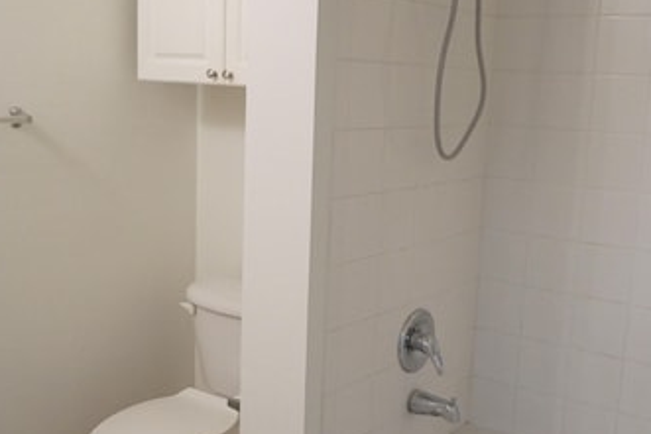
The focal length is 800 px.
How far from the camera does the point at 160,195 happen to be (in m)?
2.82

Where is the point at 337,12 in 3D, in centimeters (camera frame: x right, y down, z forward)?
(3, -43, 166)

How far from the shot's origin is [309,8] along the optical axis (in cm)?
162

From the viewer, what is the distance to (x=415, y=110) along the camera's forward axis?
1.93m

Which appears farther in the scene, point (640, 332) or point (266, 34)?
point (640, 332)

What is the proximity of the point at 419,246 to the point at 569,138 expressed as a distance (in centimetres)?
52

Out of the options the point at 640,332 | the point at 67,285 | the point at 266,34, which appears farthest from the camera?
the point at 67,285

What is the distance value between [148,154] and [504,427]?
147 centimetres

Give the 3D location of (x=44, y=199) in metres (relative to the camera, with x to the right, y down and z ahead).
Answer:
(-0.86, -0.05, 2.48)

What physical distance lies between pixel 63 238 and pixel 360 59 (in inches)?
50.4

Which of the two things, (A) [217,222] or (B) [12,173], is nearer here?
(B) [12,173]

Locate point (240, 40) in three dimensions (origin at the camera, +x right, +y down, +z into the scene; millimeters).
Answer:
(-249, -523, 2370)

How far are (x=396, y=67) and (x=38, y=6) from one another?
1.18 meters

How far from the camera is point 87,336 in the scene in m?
2.66

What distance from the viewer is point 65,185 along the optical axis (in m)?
2.53

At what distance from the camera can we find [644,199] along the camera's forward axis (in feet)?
6.72

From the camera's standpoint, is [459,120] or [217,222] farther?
[217,222]

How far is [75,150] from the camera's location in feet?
8.36

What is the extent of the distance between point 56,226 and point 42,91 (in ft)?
1.37

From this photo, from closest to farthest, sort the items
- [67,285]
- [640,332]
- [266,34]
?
[266,34], [640,332], [67,285]

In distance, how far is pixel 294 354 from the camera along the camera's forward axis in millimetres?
1728

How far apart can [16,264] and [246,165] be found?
103cm

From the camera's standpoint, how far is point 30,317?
2488 mm
